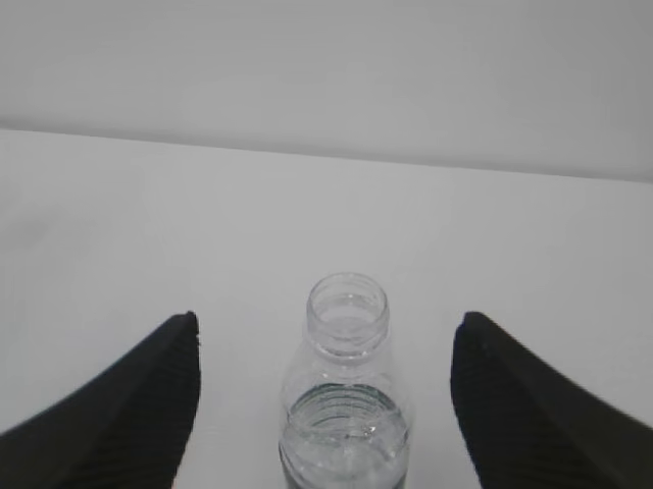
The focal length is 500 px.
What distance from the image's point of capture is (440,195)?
20.97 inches

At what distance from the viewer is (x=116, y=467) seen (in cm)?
7.7

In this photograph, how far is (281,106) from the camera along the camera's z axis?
0.588m

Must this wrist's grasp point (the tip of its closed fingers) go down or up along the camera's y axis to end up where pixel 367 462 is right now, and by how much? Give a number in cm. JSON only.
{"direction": "down", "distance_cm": 7.2}

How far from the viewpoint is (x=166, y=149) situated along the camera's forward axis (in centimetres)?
62.2

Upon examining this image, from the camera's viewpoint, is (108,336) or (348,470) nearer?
(348,470)

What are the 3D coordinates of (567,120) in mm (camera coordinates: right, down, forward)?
(253, -112, 534)

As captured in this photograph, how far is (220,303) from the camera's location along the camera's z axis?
1.355ft

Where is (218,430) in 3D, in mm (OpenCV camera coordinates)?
(-71, 132, 325)

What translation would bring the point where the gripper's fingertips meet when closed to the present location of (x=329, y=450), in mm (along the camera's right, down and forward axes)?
(1, 66, 85)

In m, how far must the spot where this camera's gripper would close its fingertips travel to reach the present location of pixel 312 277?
0.315

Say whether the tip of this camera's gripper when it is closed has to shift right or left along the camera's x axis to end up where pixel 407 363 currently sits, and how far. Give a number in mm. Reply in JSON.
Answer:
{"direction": "right", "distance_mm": 58}

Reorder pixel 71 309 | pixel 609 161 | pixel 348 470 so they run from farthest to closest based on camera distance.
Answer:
1. pixel 609 161
2. pixel 71 309
3. pixel 348 470

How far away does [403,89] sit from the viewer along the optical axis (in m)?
0.546

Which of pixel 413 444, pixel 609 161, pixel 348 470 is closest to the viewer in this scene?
pixel 348 470

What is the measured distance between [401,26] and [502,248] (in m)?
0.240

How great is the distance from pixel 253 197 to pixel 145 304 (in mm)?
170

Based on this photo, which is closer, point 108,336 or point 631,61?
point 108,336

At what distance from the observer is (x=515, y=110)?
1.764 feet

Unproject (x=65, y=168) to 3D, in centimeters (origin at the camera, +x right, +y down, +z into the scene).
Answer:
(-30.6, -6.7, 58.6)

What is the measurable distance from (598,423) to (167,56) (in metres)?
0.591

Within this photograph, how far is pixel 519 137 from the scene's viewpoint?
0.557 meters

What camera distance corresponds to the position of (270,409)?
1.104 feet

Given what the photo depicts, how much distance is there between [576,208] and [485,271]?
0.480 feet

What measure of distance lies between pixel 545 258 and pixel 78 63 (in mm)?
562

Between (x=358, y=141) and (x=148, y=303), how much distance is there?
309mm

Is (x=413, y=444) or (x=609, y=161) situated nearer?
(x=413, y=444)
